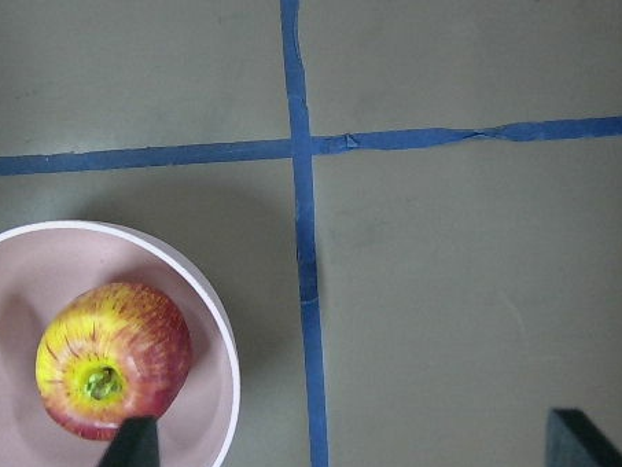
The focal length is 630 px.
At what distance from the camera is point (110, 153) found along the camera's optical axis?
33.4cm

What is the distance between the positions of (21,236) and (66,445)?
0.400 ft

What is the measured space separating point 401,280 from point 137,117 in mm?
164

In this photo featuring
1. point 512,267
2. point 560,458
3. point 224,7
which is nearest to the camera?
point 560,458

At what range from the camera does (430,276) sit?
34.1 cm

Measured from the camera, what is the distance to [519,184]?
0.33 metres

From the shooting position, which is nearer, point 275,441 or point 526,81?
point 526,81

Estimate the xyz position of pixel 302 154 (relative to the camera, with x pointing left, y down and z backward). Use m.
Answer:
(0.004, -0.041, -0.330)

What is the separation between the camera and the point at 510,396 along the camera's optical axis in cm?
35.2

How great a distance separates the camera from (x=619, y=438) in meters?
0.35

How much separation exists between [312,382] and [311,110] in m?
0.15

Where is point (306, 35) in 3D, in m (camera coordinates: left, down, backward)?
(0.002, -0.101, -0.316)

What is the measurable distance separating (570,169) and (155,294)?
220 millimetres

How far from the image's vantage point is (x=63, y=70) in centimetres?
32.5

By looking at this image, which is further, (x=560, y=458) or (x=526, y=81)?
(x=526, y=81)

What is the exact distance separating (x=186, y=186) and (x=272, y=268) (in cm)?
6.4

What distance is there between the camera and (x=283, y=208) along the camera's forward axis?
33.6 cm

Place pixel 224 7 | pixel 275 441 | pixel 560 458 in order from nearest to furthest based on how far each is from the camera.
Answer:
pixel 560 458 < pixel 224 7 < pixel 275 441

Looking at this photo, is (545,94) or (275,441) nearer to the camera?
(545,94)

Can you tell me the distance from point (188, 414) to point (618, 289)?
0.778ft

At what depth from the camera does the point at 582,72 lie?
1.033ft

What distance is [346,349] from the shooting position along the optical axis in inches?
13.84

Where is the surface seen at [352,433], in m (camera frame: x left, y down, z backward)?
(-0.023, 0.111, -0.362)
